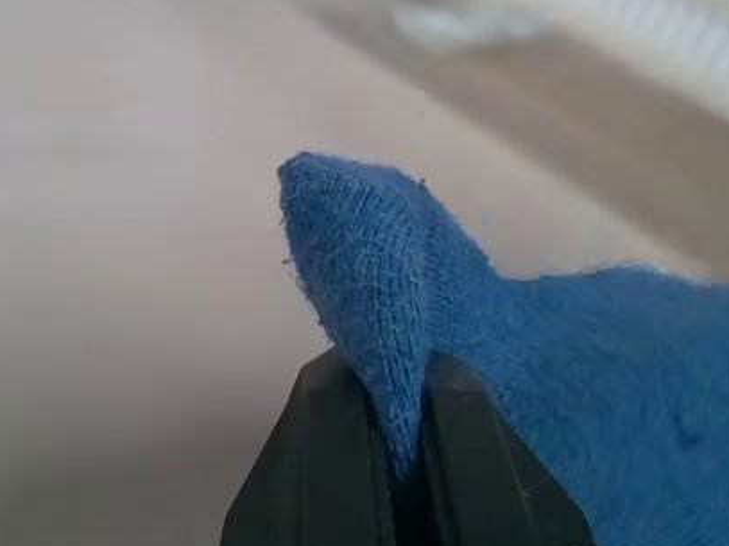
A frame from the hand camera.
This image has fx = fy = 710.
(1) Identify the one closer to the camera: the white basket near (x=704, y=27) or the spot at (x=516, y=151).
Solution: white basket near (x=704, y=27)
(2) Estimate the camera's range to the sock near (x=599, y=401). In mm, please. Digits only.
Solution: 112
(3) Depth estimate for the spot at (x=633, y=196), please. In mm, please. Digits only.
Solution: 365
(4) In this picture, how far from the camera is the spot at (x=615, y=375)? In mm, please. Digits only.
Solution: 116
